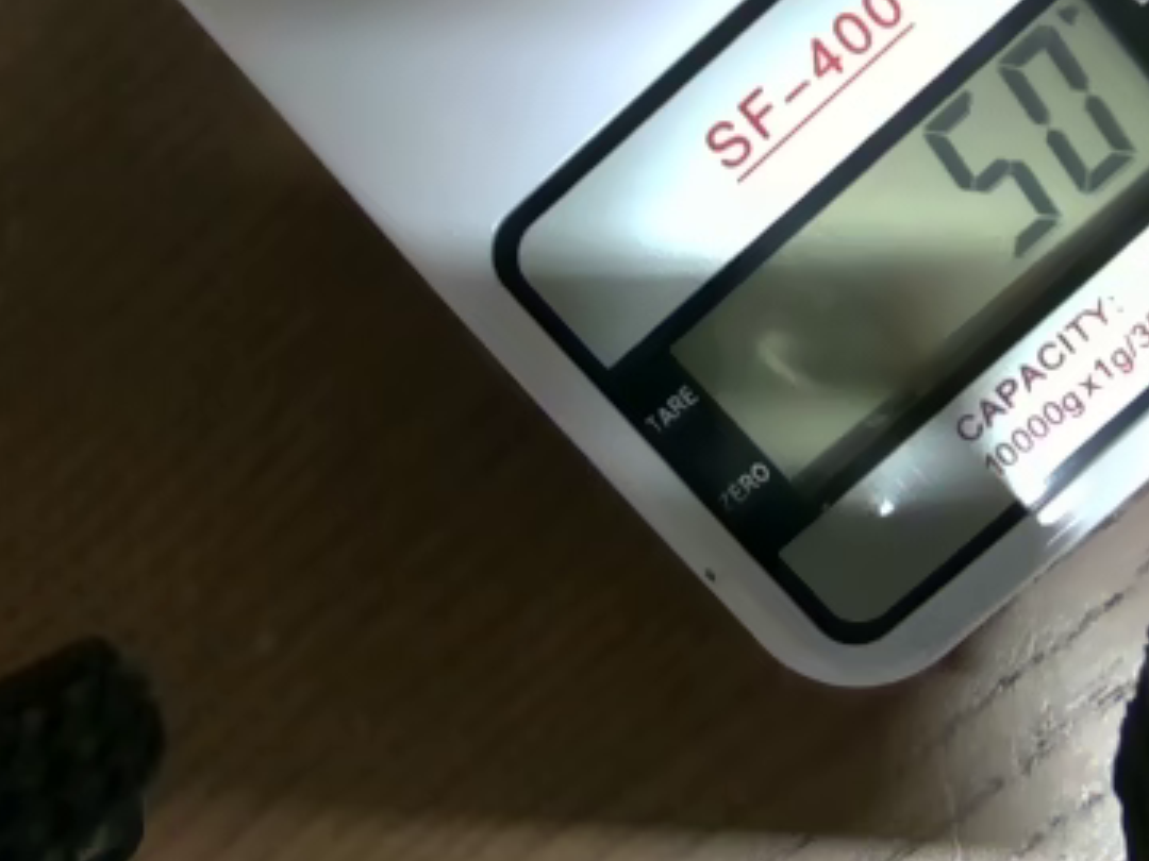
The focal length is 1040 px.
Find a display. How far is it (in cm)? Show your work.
Position in the image: (939, 240)
Endpoints: (740, 428), (1135, 60)
Size in pixels = √((1135 − 740)² + (428 − 60)²) = 540 px
Physical size ≈ 5.2 cm
Distance = focal length × physical size / size in pixels = 1040 × 5.2 / 540 = 10.0 cm
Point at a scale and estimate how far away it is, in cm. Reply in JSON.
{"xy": [898, 113], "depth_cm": 9.9}
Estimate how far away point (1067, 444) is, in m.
0.10
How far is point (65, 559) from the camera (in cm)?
12.6
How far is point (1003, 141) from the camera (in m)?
0.10
